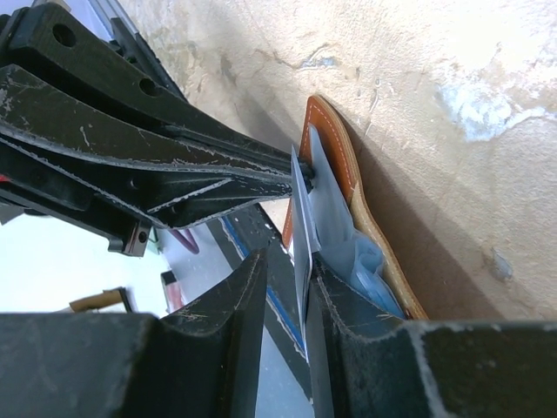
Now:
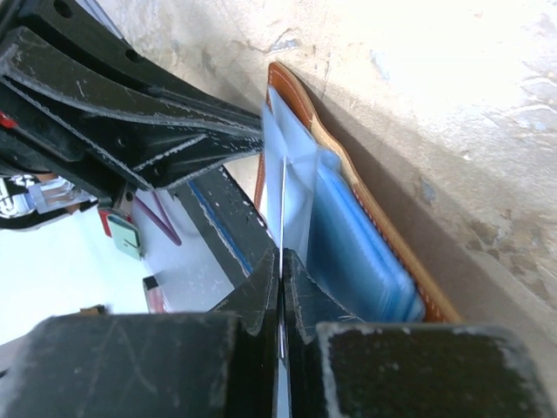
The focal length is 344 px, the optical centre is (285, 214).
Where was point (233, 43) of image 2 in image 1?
[257, 52]
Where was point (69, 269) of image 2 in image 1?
[92, 251]
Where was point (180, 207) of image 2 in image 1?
hidden
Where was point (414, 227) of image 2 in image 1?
[478, 302]
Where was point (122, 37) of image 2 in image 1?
[136, 32]
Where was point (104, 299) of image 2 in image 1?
[126, 282]
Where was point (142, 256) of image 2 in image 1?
[160, 250]
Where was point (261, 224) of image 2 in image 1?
[284, 251]
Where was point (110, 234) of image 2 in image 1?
hidden
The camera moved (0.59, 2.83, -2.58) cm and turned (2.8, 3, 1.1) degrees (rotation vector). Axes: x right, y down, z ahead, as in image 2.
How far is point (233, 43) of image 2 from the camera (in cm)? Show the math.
Match in image 1: (257, 52)
Lens distortion: small
With the camera's turn undone = (257, 52) rotated by (-2.8, -3, -1.1) degrees = (237, 72)
Disparity in y = 72 − 43 = 29 px
Pixels from centre = 72 − 214 = -142 px
Depth = (focal length × move down − pixels from centre × move ahead) / disparity = (344 × 2.83 − (-142) × (-2.58)) / 29 = (973.52 − 366.36) / 29 = 607.16 / 29 = 20.9 cm
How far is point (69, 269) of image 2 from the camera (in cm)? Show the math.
Match in image 1: (92, 251)
Lens distortion: small
With the camera's turn undone = (92, 251) rotated by (-2.8, -3, -1.1) degrees = (67, 274)
Disparity in y = 274 − 269 = 5 px, too small to triangulate
Estimated depth ≈ 247.9 cm
